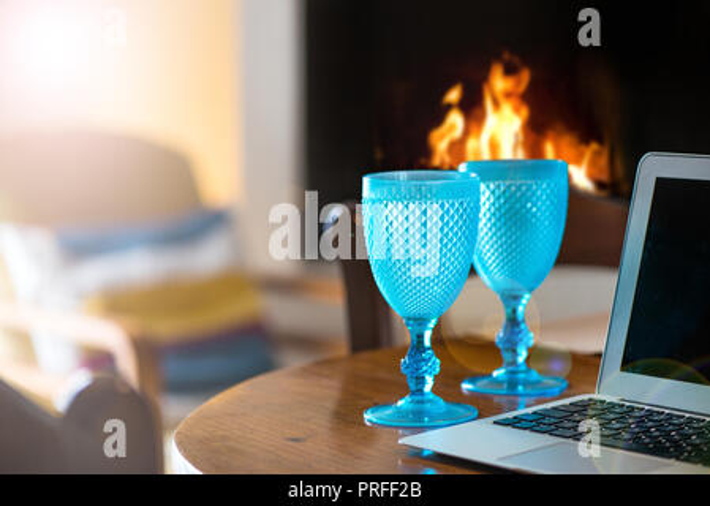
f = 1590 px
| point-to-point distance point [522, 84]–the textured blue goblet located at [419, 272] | 39.0 centimeters |
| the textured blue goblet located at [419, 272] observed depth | 103.2 centimeters |
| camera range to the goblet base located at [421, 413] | 106.3 centimeters |
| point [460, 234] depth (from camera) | 103.7 centimeters |
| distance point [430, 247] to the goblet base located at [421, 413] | 11.6 centimeters |
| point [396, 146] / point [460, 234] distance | 43.8 centimeters |
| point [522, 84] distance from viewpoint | 137.4 centimeters |
